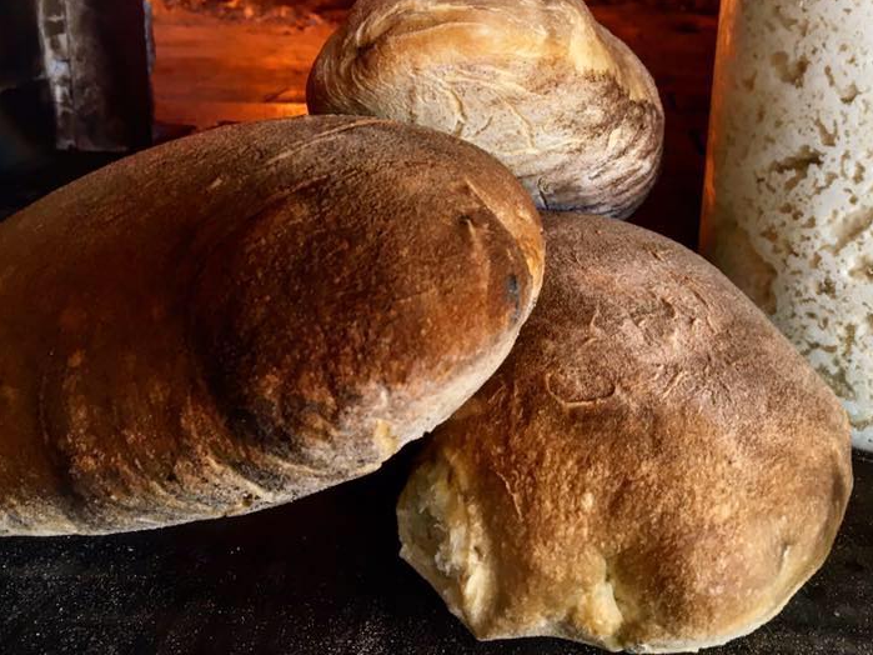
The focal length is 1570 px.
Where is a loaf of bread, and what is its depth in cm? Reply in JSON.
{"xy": [502, 78], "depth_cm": 97.1}
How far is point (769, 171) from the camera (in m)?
0.998
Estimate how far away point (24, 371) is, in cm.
88.2
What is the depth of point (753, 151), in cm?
100.3
